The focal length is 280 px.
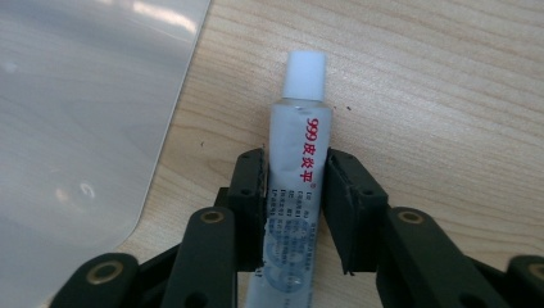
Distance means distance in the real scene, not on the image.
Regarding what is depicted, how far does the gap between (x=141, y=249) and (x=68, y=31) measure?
4.22 inches

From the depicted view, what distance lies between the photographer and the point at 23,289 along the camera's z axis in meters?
0.145

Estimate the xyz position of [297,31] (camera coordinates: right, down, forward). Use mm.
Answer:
(11, -52, 118)

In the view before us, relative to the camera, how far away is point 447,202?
12.0cm

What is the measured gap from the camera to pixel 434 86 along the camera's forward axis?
116mm

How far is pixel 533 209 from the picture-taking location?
118 mm

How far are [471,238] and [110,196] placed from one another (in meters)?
0.166

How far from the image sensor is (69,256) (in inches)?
5.52

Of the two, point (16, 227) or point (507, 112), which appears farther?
point (16, 227)

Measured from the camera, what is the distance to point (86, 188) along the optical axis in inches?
5.25

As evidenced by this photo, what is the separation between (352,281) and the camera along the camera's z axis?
129 mm

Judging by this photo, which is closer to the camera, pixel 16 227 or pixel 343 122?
pixel 343 122

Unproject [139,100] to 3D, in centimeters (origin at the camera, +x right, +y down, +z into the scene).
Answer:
(-6.0, -2.4, 12.6)

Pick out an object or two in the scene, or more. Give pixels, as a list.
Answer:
- white ointment tube (299, 128)

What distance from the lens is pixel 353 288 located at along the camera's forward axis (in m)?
0.129

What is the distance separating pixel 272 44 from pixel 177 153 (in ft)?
0.212

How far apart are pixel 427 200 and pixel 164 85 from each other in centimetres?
12.7
